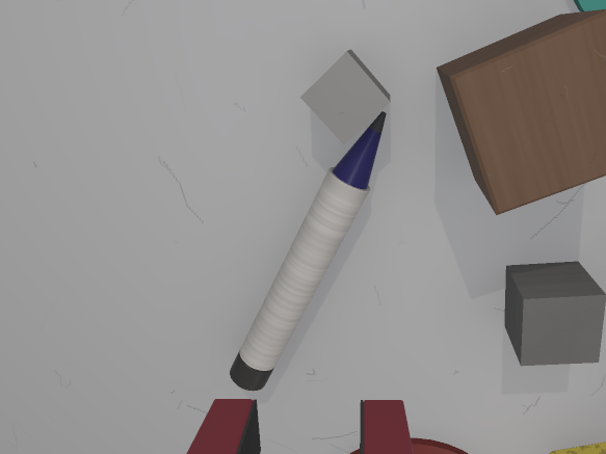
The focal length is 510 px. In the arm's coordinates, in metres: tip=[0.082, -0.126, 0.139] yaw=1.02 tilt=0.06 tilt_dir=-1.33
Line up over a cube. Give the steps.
Cube: pixel (553, 314)
Going straight down, the gripper lands at: (341, 265)
Error right in the image ≈ 0.079 m
Error up in the image ≈ -0.005 m
Image right, in the arm's axes = (cos(yaw), sin(yaw)) = (cos(1.02), sin(1.02)) = (0.523, 0.852)
Image up, in the arm's axes = (-sin(yaw), cos(yaw)) = (-0.852, 0.523)
Move = error right × image right + error up × image up = 0.079 × (0.523, 0.852) + (-0.005) × (-0.852, 0.523) = (0.046, 0.065) m
Goal = tip + move = (0.082, -0.126) + (0.046, 0.065) = (0.128, -0.061) m
Distance to move = √(0.046² + 0.065²) = 0.080 m
Lined up to begin with (within 0.02 m)? 0.080 ≥ 0.02, so no
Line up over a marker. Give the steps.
Marker: pixel (308, 260)
Going straight down, the gripper lands at: (341, 265)
Error right in the image ≈ -0.012 m
Error up in the image ≈ 0.009 m
Image right, in the arm's axes = (cos(yaw), sin(yaw)) = (cos(1.02), sin(1.02)) = (0.523, 0.852)
Image up, in the arm's axes = (-sin(yaw), cos(yaw)) = (-0.852, 0.523)
Move = error right × image right + error up × image up = -0.012 × (0.523, 0.852) + 0.009 × (-0.852, 0.523) = (-0.014, -0.006) m
Goal = tip + move = (0.082, -0.126) + (-0.014, -0.006) = (0.068, -0.132) m
Distance to move = √((-0.014)² + (-0.006)²) = 0.015 m
Lined up to begin with (within 0.02 m)? 0.015 < 0.02, so yes
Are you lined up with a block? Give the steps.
Block: pixel (346, 97)
Going straight down, the gripper lands at: (341, 265)
Error right in the image ≈ 0.004 m
Error up in the image ≈ 0.070 m
Image right, in the arm's axes = (cos(yaw), sin(yaw)) = (cos(1.02), sin(1.02)) = (0.523, 0.852)
Image up, in the arm's axes = (-sin(yaw), cos(yaw)) = (-0.852, 0.523)
Move = error right × image right + error up × image up = 0.004 × (0.523, 0.852) + 0.070 × (-0.852, 0.523) = (-0.058, 0.040) m
Goal = tip + move = (0.082, -0.126) + (-0.058, 0.040) = (0.024, -0.086) m
Distance to move = √((-0.058)² + 0.040²) = 0.070 m
Lined up (within 0.02 m)? 0.070 ≥ 0.02, so no
